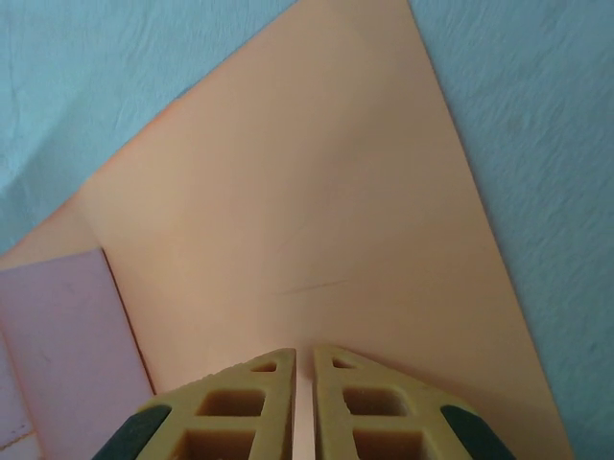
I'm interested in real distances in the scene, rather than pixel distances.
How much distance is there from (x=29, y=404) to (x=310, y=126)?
123mm

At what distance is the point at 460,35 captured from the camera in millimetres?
63

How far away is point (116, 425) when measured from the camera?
0.439ft

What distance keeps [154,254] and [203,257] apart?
25 mm

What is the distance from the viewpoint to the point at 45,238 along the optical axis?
180mm

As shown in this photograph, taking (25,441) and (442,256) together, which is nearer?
(442,256)

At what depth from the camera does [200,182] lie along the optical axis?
0.107 m

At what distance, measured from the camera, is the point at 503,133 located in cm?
6.2

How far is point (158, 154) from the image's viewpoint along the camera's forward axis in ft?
0.380

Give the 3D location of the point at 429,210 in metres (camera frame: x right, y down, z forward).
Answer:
(0.023, -0.003, 0.071)

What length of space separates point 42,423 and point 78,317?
0.109ft

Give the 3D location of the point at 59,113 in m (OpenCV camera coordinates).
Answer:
(-0.097, -0.045, 0.149)

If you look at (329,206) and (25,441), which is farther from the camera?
(25,441)

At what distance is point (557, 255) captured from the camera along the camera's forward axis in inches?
2.38

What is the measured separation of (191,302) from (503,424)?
9.0cm

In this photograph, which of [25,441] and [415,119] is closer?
[415,119]

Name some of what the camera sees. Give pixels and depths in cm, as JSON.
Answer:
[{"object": "bare table", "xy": [537, 115], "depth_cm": 5.9}, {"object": "box", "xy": [58, 326], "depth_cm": 12.8}, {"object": "paper", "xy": [317, 192], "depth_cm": 8.5}]

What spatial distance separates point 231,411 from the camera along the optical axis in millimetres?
73
